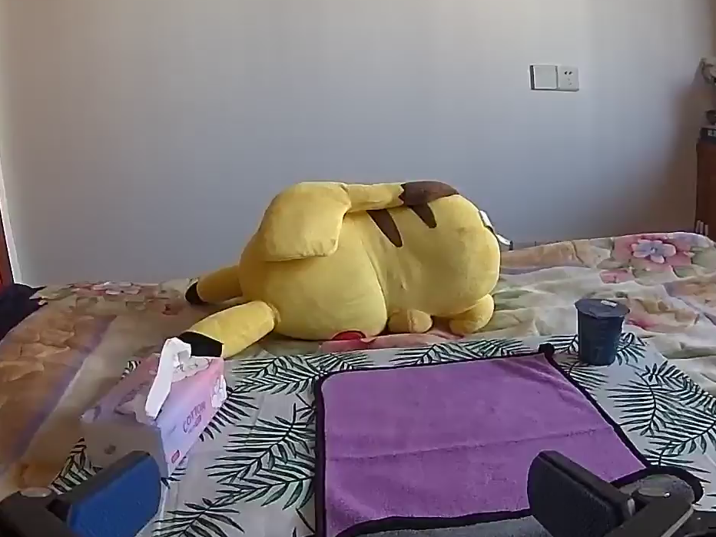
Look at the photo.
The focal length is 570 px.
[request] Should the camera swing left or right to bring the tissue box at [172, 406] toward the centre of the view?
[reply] left
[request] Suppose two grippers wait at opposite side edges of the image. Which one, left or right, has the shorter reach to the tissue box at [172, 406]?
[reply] left
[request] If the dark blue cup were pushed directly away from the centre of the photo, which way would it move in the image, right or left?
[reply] right
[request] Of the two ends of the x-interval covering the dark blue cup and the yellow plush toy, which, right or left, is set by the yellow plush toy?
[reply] left
